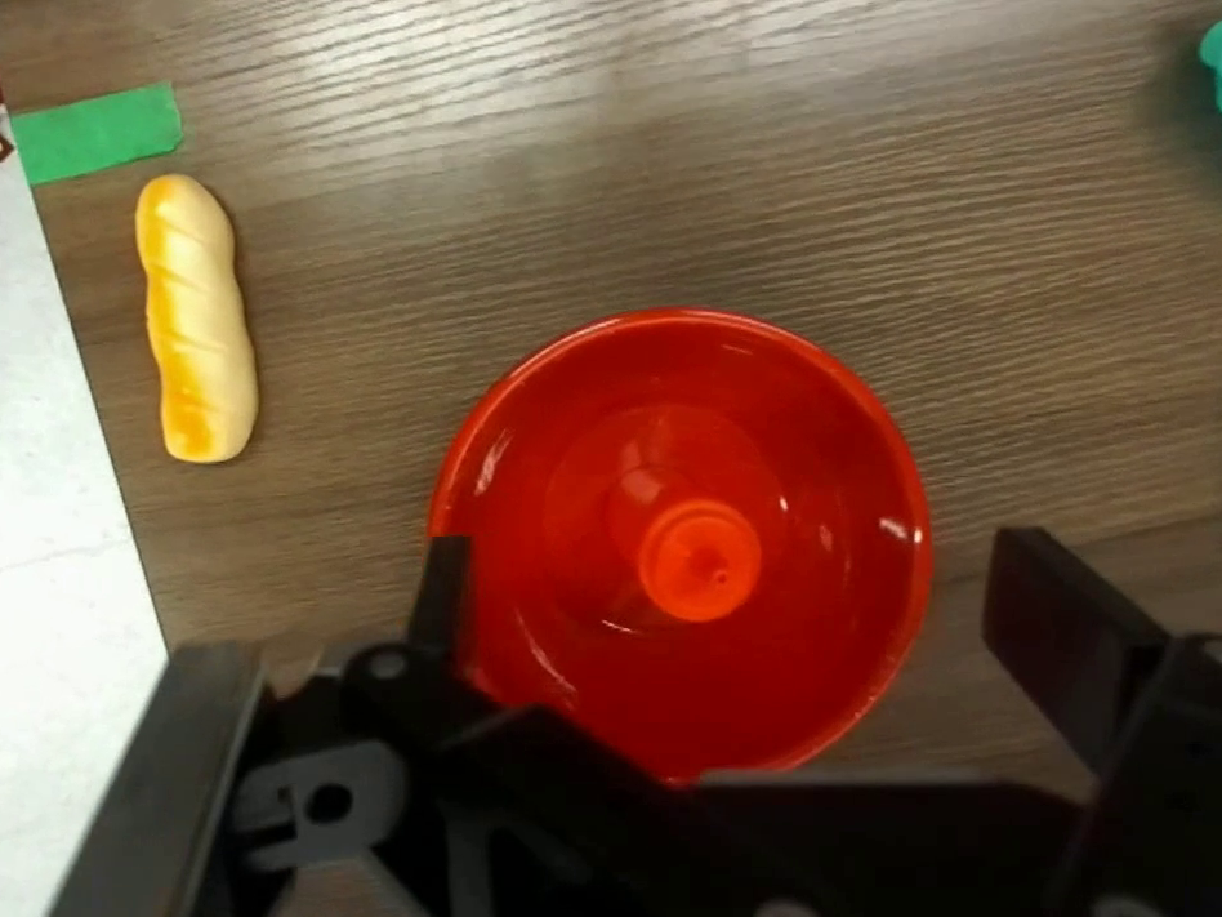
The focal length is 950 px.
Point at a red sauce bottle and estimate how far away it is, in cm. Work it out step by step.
Pixel: (698, 561)
Opposite edges: (639, 583), (722, 500)
Apparent span = √((722 - 639)² + (583 - 500)²) = 117 px
Actual span ≈ 3.4 cm
Depth = focal length · actual span / apparent span = 950 · 3.4 / 117 = 27.6 cm
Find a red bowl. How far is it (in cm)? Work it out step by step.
Pixel: (832, 452)
Opposite edges: (462, 429), (912, 644)
Apparent span = √((912 - 462)² + (644 - 429)²) = 499 px
Actual span ≈ 15.7 cm
Depth = focal length · actual span / apparent span = 950 · 15.7 / 499 = 29.9 cm
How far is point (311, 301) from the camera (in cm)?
34.3
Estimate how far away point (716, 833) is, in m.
0.08
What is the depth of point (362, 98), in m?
0.33
